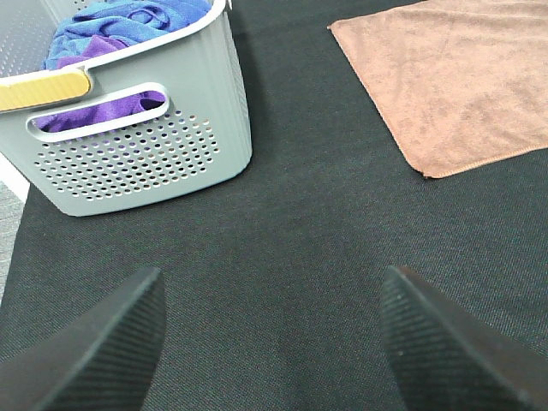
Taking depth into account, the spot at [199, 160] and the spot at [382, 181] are 19 centimetres apart.
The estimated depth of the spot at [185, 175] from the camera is 43 centimetres.
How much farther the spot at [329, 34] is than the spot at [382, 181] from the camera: 19 centimetres.
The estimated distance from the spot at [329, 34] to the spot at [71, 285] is 48 centimetres.
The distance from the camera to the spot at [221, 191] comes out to 47 centimetres.
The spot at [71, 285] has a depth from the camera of 42 centimetres.
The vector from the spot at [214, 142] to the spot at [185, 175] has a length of 5 centimetres.
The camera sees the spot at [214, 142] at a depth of 41 centimetres.
